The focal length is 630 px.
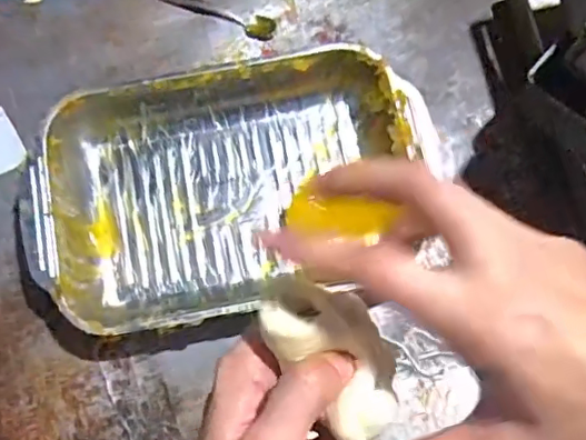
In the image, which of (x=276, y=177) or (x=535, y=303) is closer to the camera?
(x=535, y=303)

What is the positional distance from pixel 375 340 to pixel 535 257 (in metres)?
0.08

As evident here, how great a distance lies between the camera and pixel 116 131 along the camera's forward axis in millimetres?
767

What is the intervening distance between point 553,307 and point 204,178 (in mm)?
565

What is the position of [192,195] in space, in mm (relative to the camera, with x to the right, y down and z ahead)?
(-119, -29, 745)

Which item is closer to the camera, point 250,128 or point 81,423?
point 81,423

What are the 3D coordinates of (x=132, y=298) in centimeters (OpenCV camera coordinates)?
(-18.3, 9.0, 71.0)

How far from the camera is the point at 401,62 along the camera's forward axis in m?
0.79

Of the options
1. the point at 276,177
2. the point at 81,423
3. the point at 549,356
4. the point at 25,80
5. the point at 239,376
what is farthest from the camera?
the point at 25,80

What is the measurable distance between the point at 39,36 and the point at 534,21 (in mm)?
637

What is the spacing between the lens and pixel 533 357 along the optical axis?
0.23 m

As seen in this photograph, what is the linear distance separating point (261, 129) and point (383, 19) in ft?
0.70

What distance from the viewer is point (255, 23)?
808 millimetres

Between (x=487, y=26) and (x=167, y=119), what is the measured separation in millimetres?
416

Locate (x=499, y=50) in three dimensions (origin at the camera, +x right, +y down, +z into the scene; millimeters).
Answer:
(253, -207, 786)

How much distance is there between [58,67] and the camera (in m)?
0.85

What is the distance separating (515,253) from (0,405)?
24.45 inches

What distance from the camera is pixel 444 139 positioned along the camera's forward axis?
760 millimetres

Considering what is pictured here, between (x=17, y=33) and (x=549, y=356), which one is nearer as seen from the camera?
(x=549, y=356)

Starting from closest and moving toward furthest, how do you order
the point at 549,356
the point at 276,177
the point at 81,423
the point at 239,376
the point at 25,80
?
the point at 549,356
the point at 239,376
the point at 81,423
the point at 276,177
the point at 25,80

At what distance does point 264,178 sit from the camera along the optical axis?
0.75m

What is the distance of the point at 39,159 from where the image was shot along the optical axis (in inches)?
26.67

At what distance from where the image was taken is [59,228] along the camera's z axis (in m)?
0.67
